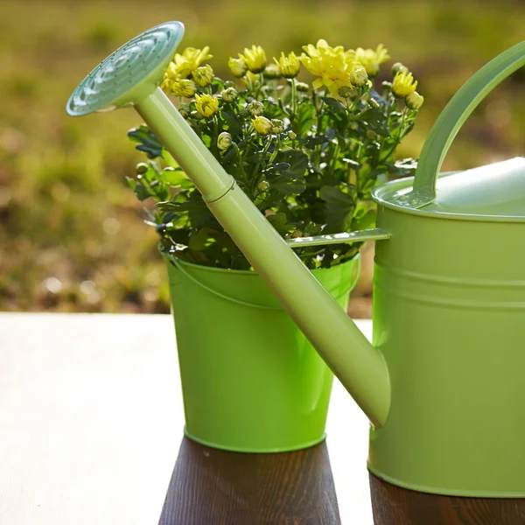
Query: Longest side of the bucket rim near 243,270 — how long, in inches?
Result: 5.9 inches.
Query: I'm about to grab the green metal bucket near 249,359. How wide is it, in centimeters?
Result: 15.5 centimeters.
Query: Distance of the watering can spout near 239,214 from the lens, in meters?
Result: 0.879 meters.
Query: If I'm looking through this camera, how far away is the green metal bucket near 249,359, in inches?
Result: 38.4 inches.
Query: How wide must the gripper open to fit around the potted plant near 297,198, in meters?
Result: 0.177 meters.
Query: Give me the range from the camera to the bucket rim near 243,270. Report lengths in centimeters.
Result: 95.8 centimeters.
